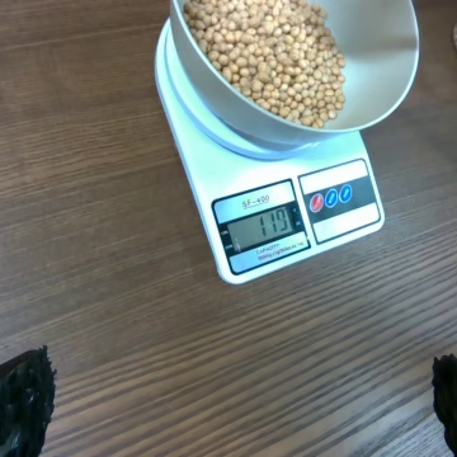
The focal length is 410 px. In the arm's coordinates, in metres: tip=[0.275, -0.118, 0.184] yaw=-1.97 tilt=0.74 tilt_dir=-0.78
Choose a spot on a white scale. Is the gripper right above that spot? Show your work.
White scale: at (291, 207)
Where the gripper would land: (156, 338)
Gap right in the picture ≈ 0.092 m
Gap up in the picture ≈ 0.096 m
Picture right, in the arm's axes = (cos(yaw), sin(yaw)) = (cos(-1.97), sin(-1.97)) = (-0.389, -0.921)
Picture up, in the arm's axes = (-sin(yaw), cos(yaw)) = (0.921, -0.389)
Move = gap right × picture right + gap up × picture up = 0.092 × (-0.389, -0.921) + 0.096 × (0.921, -0.389) = (0.053, -0.122) m
Goal = tip + move = (0.275, -0.118) + (0.053, -0.122) = (0.328, -0.240) m
Distance to move = √(0.053² + (-0.122)²) = 0.133 m
Lined up (within 0.02 m)? 0.133 ≥ 0.02, so no
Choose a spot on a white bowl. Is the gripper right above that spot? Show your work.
White bowl: at (372, 24)
Where the gripper would land: (156, 338)
Gap right in the picture ≈ 0.134 m
Gap up in the picture ≈ 0.226 m
Picture right, in the arm's axes = (cos(yaw), sin(yaw)) = (cos(-1.97), sin(-1.97)) = (-0.389, -0.921)
Picture up, in the arm's axes = (-sin(yaw), cos(yaw)) = (0.921, -0.389)
Move = gap right × picture right + gap up × picture up = 0.134 × (-0.389, -0.921) + 0.226 × (0.921, -0.389) = (0.156, -0.211) m
Goal = tip + move = (0.275, -0.118) + (0.156, -0.211) = (0.431, -0.329) m
Distance to move = √(0.156² + (-0.211)²) = 0.262 m
Lined up (within 0.02 m)? 0.262 ≥ 0.02, so no
